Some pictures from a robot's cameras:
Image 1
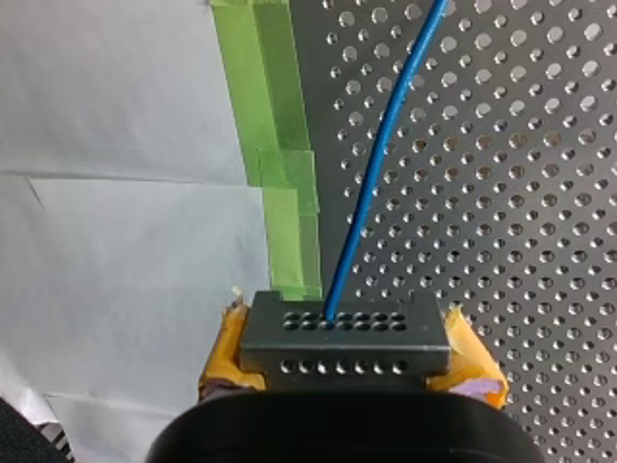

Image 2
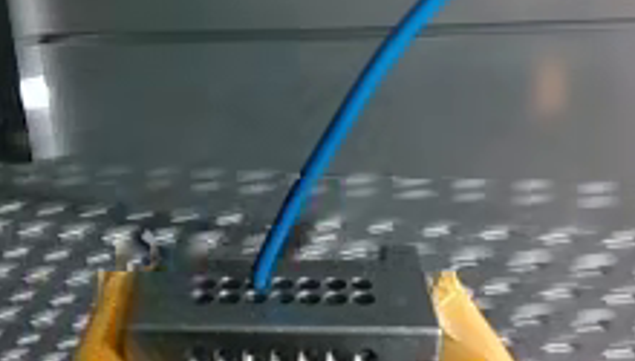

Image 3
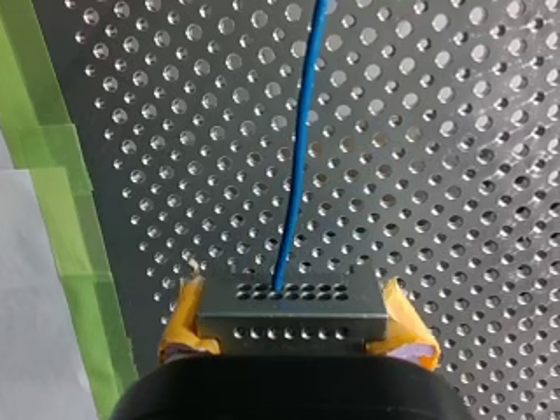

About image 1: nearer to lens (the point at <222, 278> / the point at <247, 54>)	the point at <247, 54>
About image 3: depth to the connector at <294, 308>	4.5 in
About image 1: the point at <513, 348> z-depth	16.4 in
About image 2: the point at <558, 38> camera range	11.2 in
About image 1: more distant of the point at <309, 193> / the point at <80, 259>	the point at <80, 259>
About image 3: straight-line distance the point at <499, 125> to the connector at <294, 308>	9.7 in
